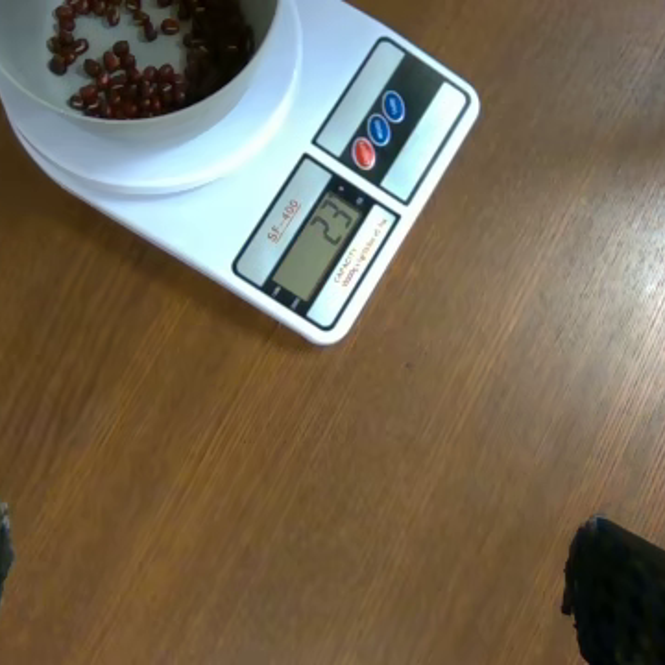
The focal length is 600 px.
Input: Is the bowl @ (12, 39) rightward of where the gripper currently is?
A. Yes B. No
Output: B.
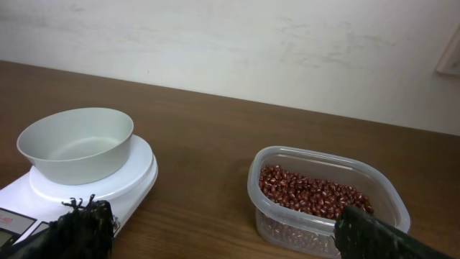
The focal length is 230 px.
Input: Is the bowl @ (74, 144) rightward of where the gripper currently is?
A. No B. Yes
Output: A.
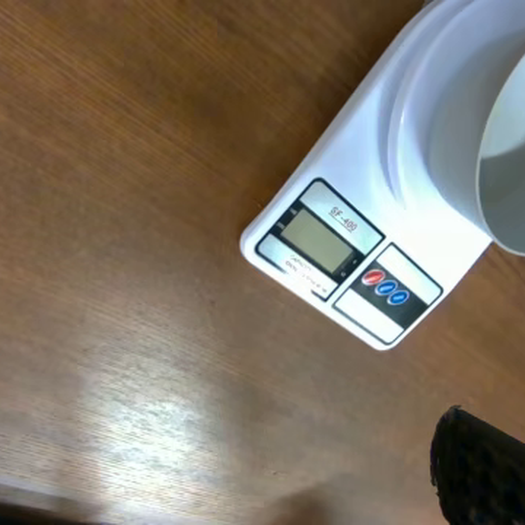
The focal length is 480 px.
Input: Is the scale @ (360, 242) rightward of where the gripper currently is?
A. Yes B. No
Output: A.
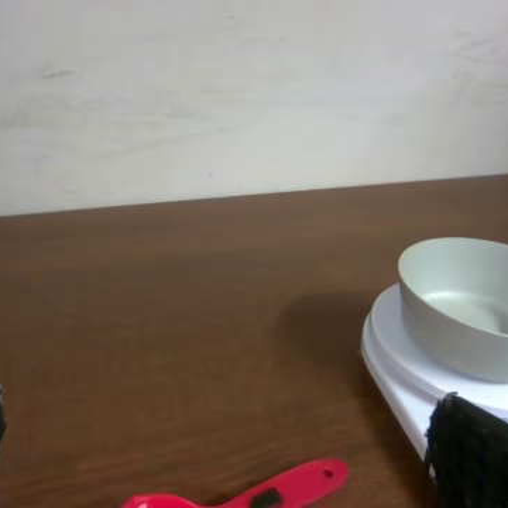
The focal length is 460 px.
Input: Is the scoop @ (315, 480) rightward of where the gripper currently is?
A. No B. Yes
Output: B.
